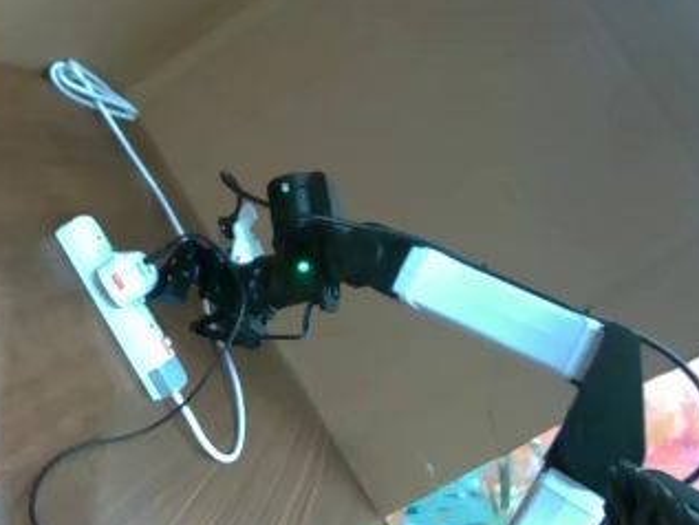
[INFO] the surface at (82, 199) z distance from camera (millimeters): 785
[INFO] the surface at (422, 294) z-depth (millimeters): 648
[INFO] dist the surface at (497, 84) to the surface at (364, 36) (millimeters): 200
[INFO] spatial distance the surface at (422, 294) to the surface at (82, 199) (millimeters): 403
[INFO] depth of the surface at (232, 20) (millimeters): 1041
[INFO] measured distance the surface at (223, 16) to the surface at (329, 479) (millimeters): 690
[INFO] the surface at (497, 84) distance to camera (millimeters): 1021
[INFO] sensor-to-surface at (364, 36) distance (millimeters): 1027
